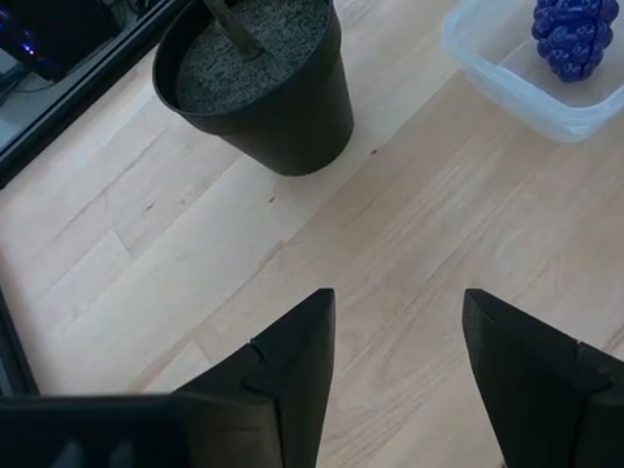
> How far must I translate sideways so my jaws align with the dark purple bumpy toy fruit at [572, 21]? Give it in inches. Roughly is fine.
right: 5 inches
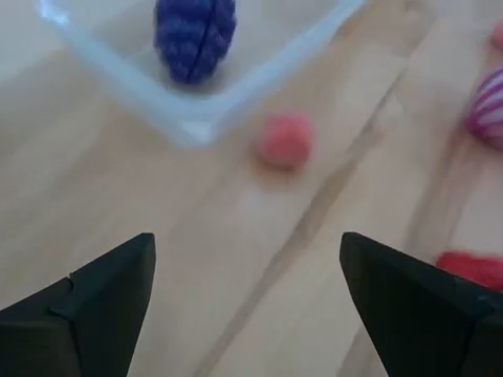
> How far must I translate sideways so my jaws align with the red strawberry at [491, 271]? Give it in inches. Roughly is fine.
right: 4 inches
